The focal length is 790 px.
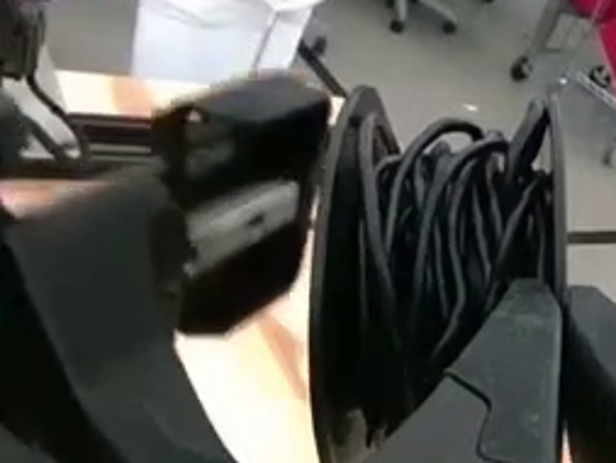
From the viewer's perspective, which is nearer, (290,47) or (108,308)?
(108,308)

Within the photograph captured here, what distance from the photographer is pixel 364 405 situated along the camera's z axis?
0.12 metres

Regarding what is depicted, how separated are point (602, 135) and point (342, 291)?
3432mm

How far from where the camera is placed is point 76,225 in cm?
12.0

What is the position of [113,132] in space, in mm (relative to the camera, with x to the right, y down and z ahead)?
(-159, -85, 715)

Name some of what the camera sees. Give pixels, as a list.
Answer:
- black cord [424,264]

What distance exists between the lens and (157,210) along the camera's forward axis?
0.13m

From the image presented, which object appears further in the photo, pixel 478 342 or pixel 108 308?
pixel 108 308

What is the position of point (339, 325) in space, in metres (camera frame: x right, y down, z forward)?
(0.005, 0.014, 0.123)

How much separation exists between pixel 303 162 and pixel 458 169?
0.198 ft

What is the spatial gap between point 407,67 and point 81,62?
1327 mm

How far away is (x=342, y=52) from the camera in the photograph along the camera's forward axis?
3.18 meters

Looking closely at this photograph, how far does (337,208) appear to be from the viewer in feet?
0.40

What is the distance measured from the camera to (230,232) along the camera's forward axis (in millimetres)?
165

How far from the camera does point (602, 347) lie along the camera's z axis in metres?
0.08

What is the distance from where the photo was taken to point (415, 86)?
312.0 centimetres

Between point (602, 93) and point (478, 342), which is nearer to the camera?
point (478, 342)

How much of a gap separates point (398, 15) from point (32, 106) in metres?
3.17
